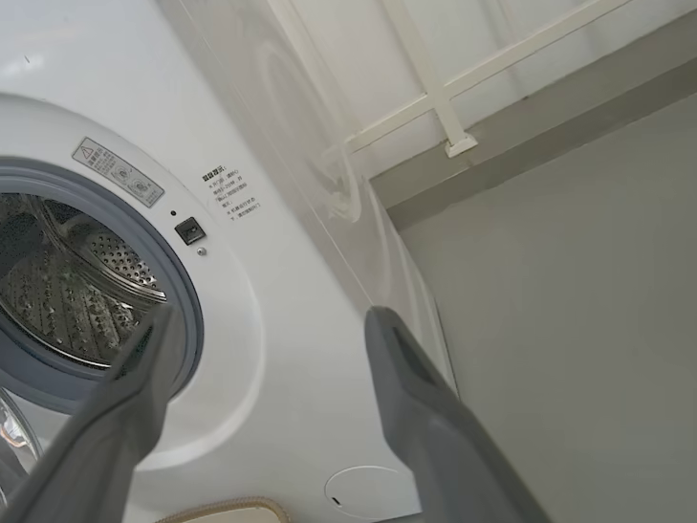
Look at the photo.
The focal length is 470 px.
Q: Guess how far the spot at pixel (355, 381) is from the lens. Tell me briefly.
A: The distance from the camera to the spot at pixel (355, 381) is 47.6 cm.
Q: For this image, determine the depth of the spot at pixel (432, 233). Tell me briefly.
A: The range from the camera to the spot at pixel (432, 233) is 113.0 cm.
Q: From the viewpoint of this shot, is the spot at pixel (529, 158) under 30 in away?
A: no
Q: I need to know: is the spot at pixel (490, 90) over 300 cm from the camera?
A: no
